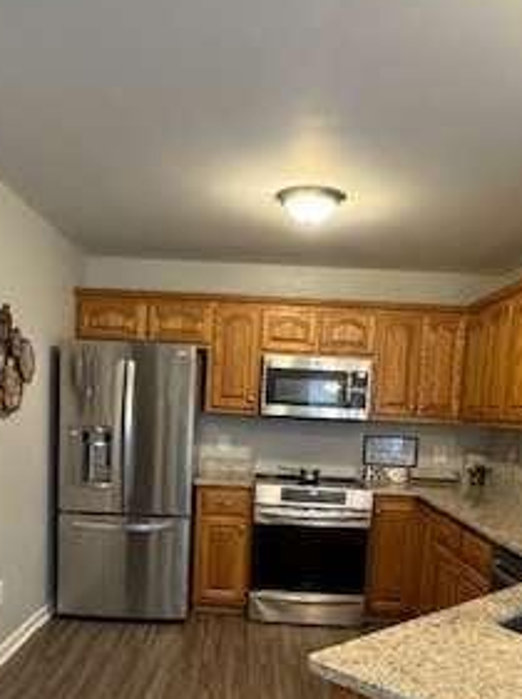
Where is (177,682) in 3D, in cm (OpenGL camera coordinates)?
(-42, -167, -295)

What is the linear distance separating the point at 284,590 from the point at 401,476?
1311 millimetres

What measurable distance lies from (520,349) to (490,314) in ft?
2.01

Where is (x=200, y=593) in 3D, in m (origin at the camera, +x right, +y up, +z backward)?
(-0.41, -1.64, -4.06)

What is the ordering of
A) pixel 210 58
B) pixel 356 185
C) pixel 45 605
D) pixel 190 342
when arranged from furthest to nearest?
pixel 190 342 → pixel 45 605 → pixel 356 185 → pixel 210 58

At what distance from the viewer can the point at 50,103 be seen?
99.3 inches

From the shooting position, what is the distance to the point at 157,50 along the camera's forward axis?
6.97 feet

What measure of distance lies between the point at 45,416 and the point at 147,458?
2.21 feet

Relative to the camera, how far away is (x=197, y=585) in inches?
160

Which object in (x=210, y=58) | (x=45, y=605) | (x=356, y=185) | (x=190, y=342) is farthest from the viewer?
(x=190, y=342)

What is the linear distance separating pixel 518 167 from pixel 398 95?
85 centimetres

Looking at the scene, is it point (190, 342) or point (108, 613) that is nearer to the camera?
point (108, 613)

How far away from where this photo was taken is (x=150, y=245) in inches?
180

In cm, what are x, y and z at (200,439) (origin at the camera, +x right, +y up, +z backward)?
(-46, -72, -485)

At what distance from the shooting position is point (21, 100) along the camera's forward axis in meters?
2.51

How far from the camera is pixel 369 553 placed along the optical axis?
401 cm

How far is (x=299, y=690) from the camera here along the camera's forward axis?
9.60 feet

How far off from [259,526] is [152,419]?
96 cm

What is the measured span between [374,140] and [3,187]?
1.82m

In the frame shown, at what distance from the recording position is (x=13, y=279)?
3457mm

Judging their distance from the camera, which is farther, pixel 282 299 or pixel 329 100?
pixel 282 299

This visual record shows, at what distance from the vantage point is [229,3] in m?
1.89
